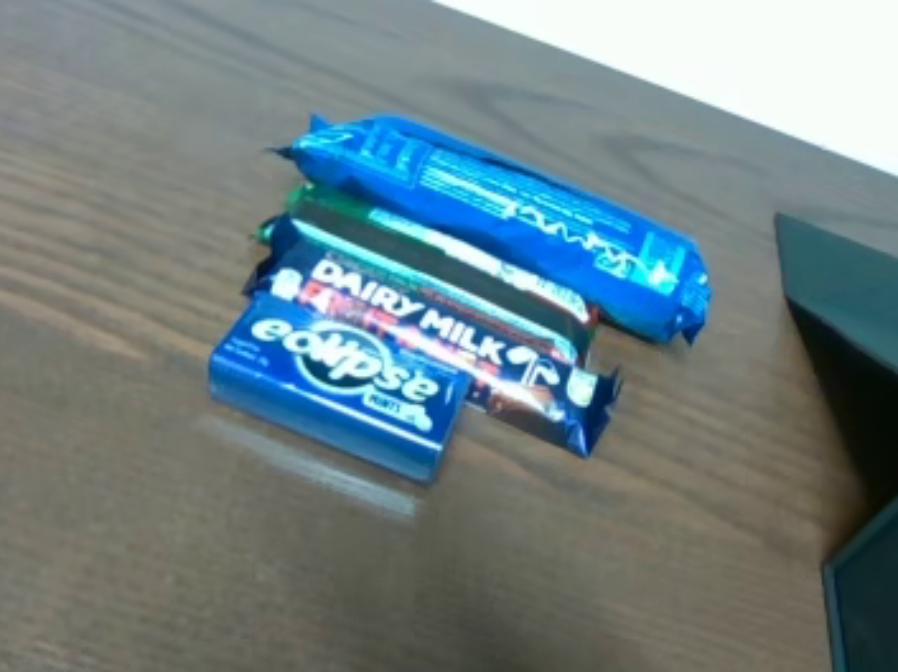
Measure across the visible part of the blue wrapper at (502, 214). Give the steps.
Actual span ≈ 4.0 cm
Edges: (485, 251), (526, 166)
Span in the image = √((526 - 485)² + (251 - 166)²) = 94 px
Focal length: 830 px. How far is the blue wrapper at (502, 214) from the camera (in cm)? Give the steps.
Distance = focal length · actual span / span in the image = 830 · 4.0 / 94 = 35.3 cm
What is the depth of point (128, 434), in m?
0.252
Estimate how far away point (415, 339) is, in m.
0.291
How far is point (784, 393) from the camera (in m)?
0.364
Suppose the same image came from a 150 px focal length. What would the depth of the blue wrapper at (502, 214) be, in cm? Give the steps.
Distance = focal length · actual span / span in the image = 150 · 4.0 / 94 = 6.4 cm
